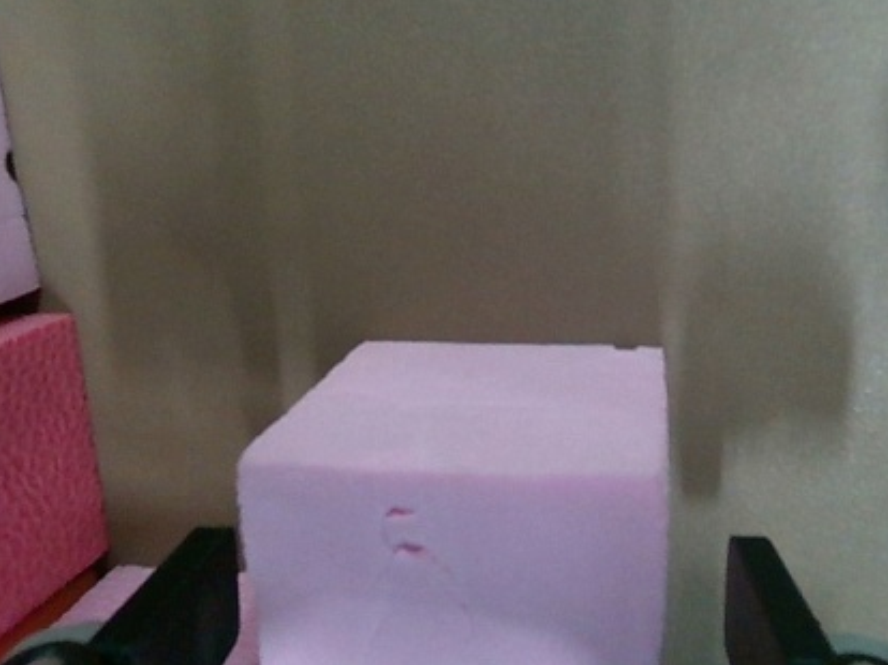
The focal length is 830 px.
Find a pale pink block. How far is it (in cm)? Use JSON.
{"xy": [468, 556], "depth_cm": 11.7}
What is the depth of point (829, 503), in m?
0.170
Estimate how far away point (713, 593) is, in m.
0.178
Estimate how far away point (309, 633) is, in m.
0.123
